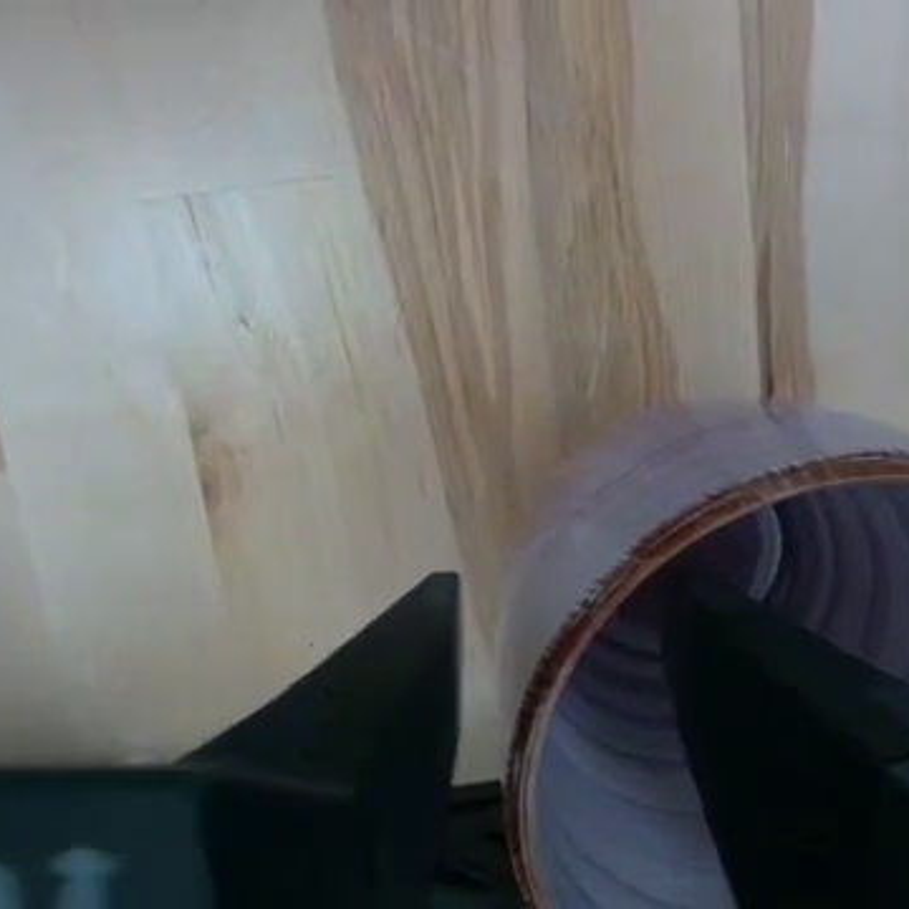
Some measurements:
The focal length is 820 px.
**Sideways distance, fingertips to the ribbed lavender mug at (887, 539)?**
It's 5.8cm right.

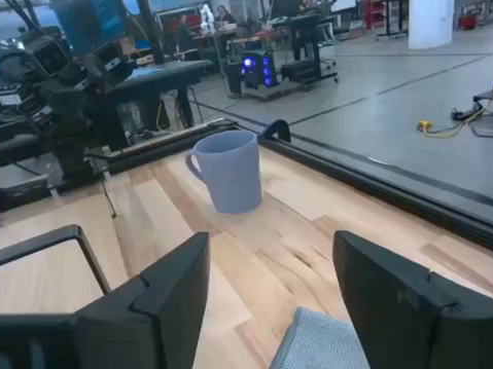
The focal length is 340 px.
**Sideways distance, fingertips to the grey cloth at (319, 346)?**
It's 4.9cm right.

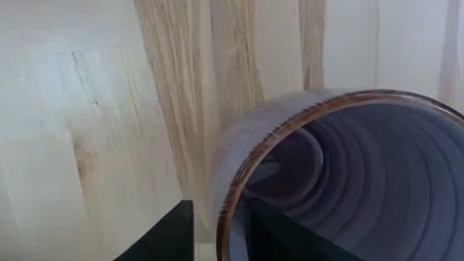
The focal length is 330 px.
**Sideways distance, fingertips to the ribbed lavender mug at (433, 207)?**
It's 7.6cm right.

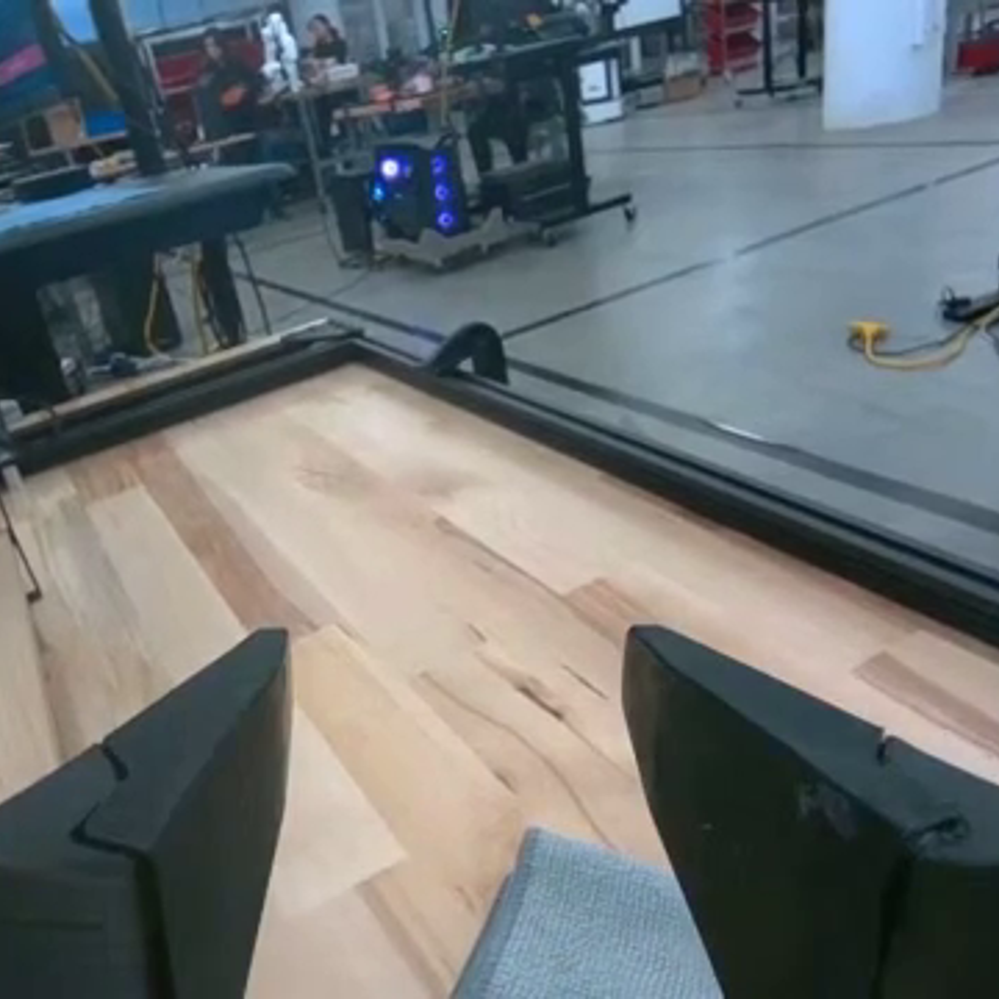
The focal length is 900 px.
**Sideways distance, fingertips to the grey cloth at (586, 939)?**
It's 4.9cm right.

